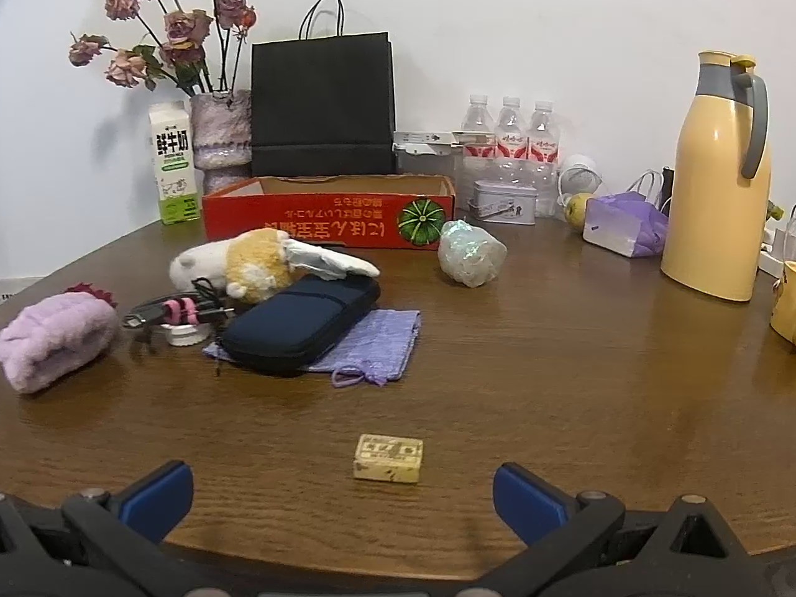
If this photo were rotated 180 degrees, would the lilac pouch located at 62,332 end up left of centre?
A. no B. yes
A
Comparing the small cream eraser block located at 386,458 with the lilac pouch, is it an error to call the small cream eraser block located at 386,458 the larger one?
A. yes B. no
A
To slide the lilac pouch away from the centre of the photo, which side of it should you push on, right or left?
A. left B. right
B
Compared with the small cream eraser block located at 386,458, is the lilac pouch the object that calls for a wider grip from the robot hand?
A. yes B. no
A
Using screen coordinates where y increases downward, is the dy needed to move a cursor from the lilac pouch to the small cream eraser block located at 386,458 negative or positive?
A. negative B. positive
B
